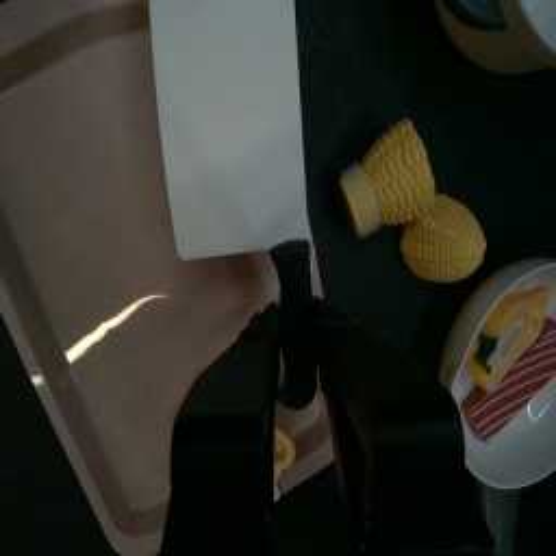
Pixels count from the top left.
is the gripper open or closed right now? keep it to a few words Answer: closed on a black handle
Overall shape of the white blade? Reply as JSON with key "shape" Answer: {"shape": "rectangular"}
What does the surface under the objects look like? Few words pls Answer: dark, nearly black surface
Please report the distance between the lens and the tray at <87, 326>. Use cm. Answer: The camera is 16.4 cm from the tray at <87, 326>.
